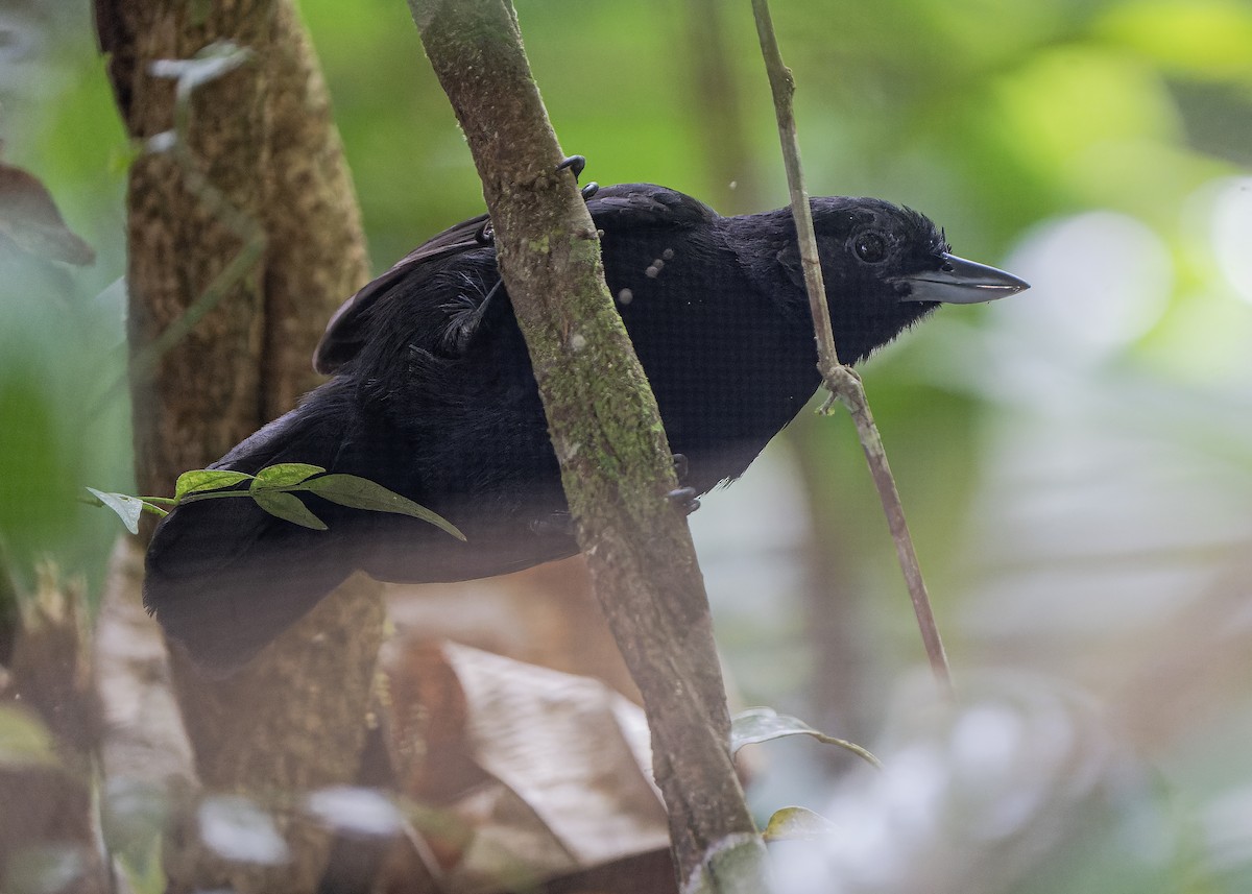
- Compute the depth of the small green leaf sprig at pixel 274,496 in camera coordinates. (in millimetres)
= 269
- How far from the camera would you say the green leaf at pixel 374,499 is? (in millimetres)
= 273
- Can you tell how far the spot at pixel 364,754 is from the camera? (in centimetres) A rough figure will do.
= 35
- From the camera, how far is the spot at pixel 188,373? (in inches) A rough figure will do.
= 13
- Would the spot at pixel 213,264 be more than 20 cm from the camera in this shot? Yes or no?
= yes
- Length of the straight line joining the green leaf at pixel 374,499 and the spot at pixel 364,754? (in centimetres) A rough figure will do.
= 10
